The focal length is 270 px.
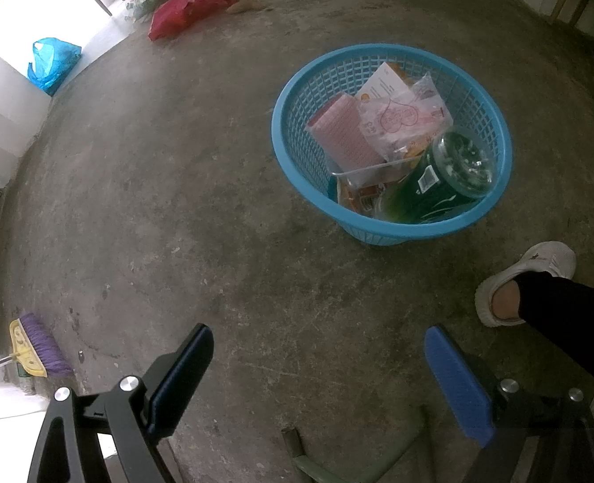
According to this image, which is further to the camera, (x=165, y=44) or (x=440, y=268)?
(x=165, y=44)

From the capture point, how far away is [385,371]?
0.380 m

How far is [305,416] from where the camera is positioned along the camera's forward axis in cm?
38.7

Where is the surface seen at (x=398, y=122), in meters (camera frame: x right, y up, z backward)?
(0.104, 0.127, -0.256)

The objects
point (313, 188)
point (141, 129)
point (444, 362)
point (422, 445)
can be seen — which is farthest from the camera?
point (141, 129)

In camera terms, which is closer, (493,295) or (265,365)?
(493,295)

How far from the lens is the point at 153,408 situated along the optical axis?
6.6 centimetres

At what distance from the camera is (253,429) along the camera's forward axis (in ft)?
1.301

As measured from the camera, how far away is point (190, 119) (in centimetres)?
58.4

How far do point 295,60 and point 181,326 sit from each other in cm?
64.0

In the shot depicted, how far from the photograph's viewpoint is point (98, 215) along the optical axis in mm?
584

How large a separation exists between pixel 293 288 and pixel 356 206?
16.7cm

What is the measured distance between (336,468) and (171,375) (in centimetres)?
45.1

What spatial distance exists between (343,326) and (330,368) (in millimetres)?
71

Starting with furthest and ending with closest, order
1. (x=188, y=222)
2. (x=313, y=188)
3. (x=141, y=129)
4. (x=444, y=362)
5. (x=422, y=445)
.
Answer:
(x=141, y=129) > (x=188, y=222) > (x=422, y=445) > (x=313, y=188) > (x=444, y=362)

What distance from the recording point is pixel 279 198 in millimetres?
482

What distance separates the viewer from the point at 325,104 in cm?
31.9

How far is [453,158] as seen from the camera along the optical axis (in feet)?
0.647

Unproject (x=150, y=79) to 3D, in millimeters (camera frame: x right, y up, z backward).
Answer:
(-482, 530, -685)

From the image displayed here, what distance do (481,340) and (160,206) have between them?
0.668 metres

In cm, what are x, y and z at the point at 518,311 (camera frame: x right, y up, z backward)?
(31.0, -9.3, -28.3)

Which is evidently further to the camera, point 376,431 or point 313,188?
point 376,431

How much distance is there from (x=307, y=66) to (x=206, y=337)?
0.305m
